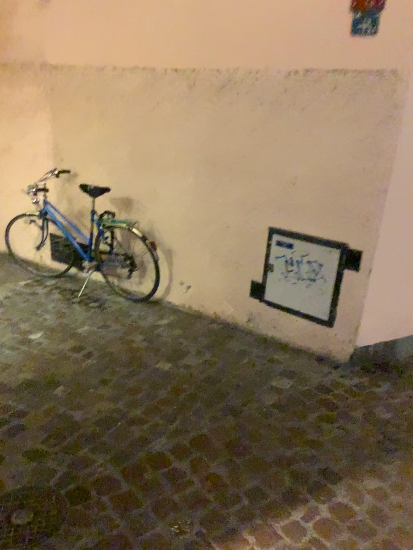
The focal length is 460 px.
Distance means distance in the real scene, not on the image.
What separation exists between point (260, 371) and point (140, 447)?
937 mm

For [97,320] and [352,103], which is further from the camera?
[97,320]

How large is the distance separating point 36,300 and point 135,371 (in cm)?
147

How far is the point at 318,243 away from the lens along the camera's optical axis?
2797mm

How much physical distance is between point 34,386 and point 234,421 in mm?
1068

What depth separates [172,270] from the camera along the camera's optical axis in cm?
366

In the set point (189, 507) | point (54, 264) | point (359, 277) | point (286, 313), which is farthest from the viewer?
point (54, 264)

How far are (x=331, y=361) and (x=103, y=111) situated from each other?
8.69ft

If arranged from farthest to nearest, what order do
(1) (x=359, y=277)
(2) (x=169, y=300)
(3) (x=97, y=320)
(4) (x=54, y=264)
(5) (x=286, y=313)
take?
(4) (x=54, y=264) > (2) (x=169, y=300) > (3) (x=97, y=320) > (5) (x=286, y=313) > (1) (x=359, y=277)

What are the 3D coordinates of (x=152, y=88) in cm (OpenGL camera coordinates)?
(-39, 134, -339)

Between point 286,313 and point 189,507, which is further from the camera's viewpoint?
point 286,313

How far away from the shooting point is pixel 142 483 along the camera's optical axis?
1.75m

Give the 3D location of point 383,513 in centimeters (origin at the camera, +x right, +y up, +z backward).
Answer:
(66, -92, -171)

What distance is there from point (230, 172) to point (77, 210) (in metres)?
1.61

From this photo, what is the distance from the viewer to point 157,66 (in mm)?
3328

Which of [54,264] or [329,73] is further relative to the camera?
[54,264]

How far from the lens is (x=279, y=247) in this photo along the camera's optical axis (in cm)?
297

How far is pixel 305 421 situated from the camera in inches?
87.0

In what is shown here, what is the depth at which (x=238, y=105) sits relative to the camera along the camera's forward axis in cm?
295

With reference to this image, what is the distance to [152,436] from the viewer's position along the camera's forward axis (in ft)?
6.66

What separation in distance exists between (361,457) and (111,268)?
271cm

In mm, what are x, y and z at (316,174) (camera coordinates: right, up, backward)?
(655, 563, -2715)

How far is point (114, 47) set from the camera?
11.7ft
